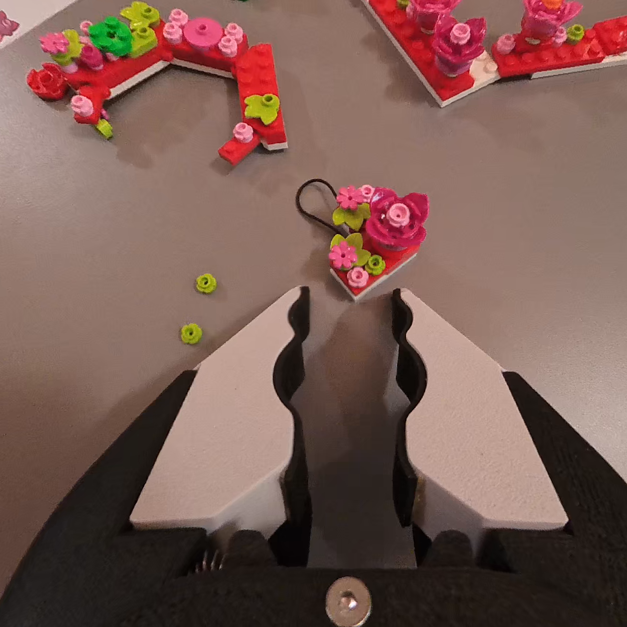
The point at x=533, y=32 has a depth from the camera of 0.161 m.
From where the picture was taken, the point at x=168, y=203 is about 0.174 m away.
Seen from the camera, the point at x=208, y=170 lies at a depth of 0.177 m.
In this image, the depth of the point at x=522, y=48 is roughly 0.169 m.
In this image, the point at x=322, y=84 is behind the point at x=552, y=339 by roughly 0.040 m.
